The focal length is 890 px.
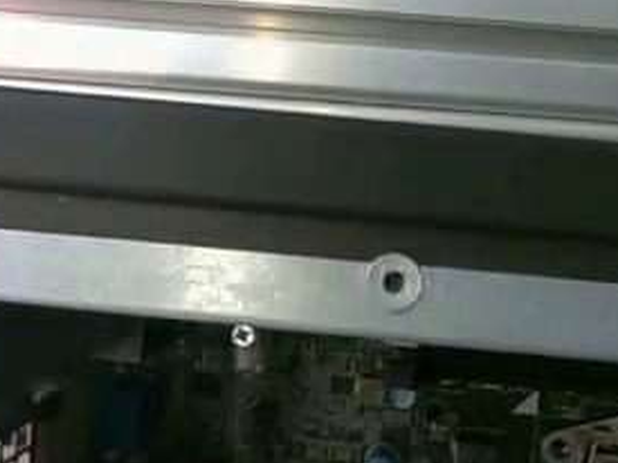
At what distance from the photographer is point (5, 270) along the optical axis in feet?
0.27

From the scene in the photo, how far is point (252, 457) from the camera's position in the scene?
240 mm

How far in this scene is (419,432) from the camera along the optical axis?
23.1cm

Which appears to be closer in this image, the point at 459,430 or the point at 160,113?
the point at 160,113

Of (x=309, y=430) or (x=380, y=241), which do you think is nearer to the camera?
(x=380, y=241)

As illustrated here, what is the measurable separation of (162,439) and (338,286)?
0.581ft

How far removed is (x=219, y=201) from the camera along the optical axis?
0.08 metres

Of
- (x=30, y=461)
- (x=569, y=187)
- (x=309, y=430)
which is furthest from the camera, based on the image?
(x=309, y=430)

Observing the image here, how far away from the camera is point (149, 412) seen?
0.24 m

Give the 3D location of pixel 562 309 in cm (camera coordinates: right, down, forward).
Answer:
(2.2, 0.7, 7.4)

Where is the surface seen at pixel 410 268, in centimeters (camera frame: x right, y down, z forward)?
(0.9, 0.3, 7.6)

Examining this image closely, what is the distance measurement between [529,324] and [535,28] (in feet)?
0.61

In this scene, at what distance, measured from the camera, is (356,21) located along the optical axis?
25.1 centimetres

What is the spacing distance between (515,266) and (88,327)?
0.11 meters

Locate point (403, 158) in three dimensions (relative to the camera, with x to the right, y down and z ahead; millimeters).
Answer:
(8, -6, 74)

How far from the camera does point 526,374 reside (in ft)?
0.73

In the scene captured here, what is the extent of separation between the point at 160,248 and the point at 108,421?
0.544 ft

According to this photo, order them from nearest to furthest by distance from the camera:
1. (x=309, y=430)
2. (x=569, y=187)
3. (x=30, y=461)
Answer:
(x=569, y=187)
(x=30, y=461)
(x=309, y=430)

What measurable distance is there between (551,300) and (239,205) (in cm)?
2.8

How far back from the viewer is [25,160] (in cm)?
8.0

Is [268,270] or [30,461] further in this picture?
[30,461]

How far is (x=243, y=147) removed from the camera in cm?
7.7
